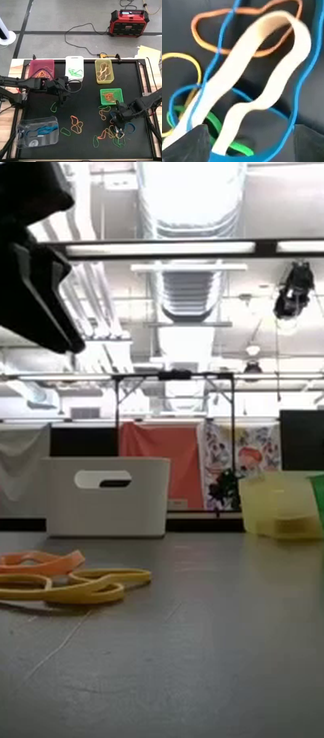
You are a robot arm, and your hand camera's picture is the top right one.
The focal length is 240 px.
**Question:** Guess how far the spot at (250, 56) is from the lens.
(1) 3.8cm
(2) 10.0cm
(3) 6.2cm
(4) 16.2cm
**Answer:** (4)

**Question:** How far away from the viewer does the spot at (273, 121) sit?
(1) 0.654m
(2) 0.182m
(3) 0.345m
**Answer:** (2)

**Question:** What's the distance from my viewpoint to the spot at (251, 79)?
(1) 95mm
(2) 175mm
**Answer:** (2)

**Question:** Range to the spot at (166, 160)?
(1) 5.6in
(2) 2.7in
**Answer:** (2)

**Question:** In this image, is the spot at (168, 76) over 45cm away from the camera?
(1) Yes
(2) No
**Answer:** (2)

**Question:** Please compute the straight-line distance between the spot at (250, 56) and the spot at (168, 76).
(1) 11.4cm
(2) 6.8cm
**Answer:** (2)

